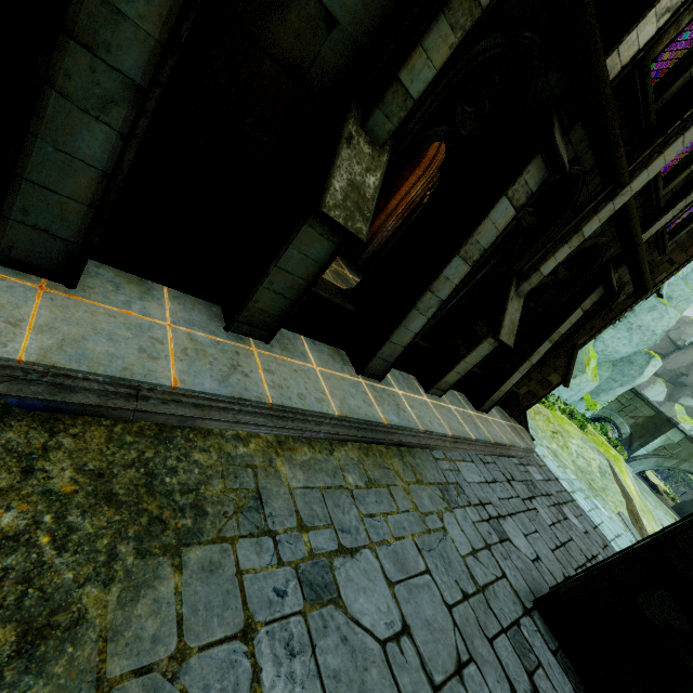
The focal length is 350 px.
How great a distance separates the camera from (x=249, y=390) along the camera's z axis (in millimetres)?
4012

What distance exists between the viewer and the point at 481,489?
6902 mm

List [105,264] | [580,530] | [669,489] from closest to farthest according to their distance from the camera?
[105,264] → [580,530] → [669,489]

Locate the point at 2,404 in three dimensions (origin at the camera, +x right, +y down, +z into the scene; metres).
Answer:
(-2.51, 0.42, 2.53)

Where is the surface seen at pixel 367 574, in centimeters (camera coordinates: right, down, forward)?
(22, 237, 360)

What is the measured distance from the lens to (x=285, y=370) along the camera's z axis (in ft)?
15.8

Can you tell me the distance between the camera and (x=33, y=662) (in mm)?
1803

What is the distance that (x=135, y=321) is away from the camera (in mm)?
3625

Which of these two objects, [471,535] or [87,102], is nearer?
[87,102]

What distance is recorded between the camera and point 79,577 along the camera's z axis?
7.04 feet

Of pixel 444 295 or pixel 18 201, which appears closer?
pixel 18 201

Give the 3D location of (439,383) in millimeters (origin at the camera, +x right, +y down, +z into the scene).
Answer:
(2126, 858, 7957)

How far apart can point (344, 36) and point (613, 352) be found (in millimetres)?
23823

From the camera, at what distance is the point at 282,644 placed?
8.60 ft

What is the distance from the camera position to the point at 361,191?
158 inches

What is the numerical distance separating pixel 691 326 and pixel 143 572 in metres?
76.1

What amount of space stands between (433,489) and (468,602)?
163cm

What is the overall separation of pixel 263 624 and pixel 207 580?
21.5 inches

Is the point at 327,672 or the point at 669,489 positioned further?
the point at 669,489

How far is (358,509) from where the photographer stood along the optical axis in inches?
166

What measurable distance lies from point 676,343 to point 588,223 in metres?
67.6

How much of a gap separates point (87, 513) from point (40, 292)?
202 cm

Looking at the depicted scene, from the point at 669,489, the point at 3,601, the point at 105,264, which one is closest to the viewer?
the point at 3,601
